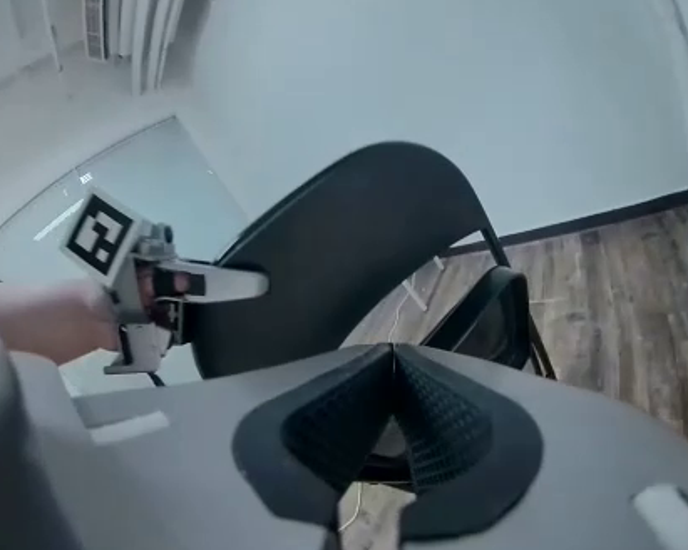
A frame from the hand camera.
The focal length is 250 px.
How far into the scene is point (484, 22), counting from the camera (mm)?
Around 602 mm.
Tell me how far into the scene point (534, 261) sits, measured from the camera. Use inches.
Around 44.5 in.
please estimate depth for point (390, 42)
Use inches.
Around 35.2 in.
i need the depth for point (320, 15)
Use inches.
Around 37.9 in.
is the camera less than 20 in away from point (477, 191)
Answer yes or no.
No.
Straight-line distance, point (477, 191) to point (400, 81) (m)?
Around 0.744 m.
